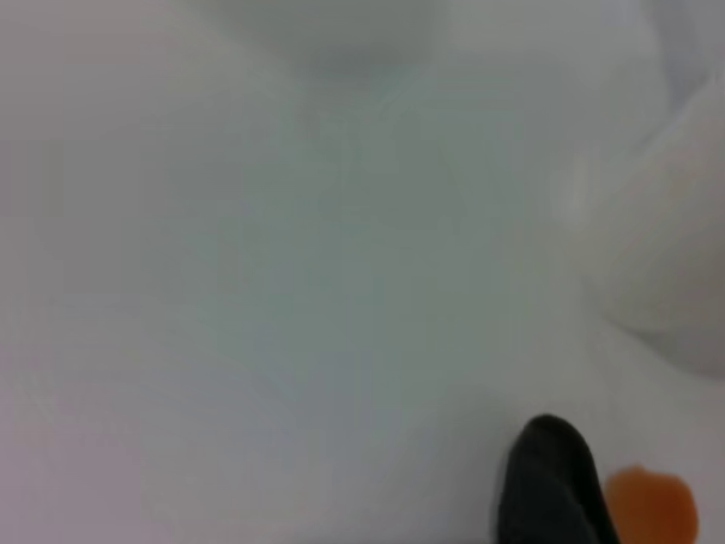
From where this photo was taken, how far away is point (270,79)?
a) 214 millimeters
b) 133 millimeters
a
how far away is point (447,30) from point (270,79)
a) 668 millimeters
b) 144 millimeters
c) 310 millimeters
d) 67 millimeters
d
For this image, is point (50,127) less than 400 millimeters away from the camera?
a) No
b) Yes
b
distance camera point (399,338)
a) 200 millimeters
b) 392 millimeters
a
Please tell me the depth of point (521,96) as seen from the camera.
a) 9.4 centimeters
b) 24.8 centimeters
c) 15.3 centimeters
b
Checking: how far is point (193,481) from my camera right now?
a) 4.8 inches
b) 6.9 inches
b
